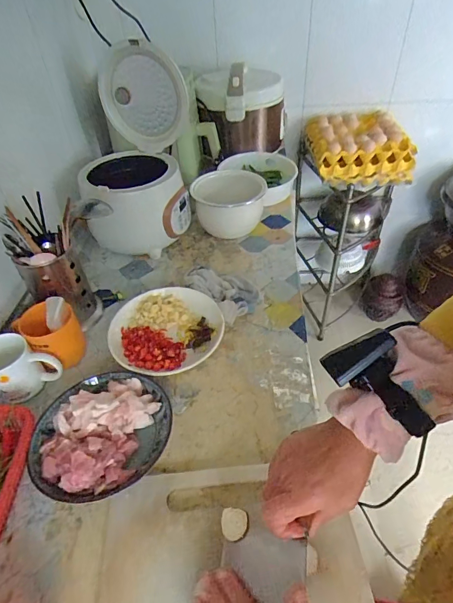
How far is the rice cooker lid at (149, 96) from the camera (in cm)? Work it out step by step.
Edge pixels: (143, 39), (143, 151)
Real span ≈ 24.1 cm
Apparent span = 151 - 39 = 112 px
Focal length ≈ 370 px
Distance = focal length * real span / apparent span = 370 * 24.1 / 112 = 79.6 cm
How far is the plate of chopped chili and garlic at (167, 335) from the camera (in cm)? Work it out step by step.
Edge pixels: (108, 331), (224, 331)
Real span ≈ 21.4 cm
Apparent span = 224 - 108 = 116 px
Distance = focal length * real span / apparent span = 370 * 21.4 / 116 = 68.3 cm
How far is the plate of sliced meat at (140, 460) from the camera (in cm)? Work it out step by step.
Edge pixels: (32, 437), (169, 437)
Real span ≈ 19.7 cm
Apparent span = 169 - 32 = 137 px
Distance = focal length * real span / apparent span = 370 * 19.7 / 137 = 53.2 cm
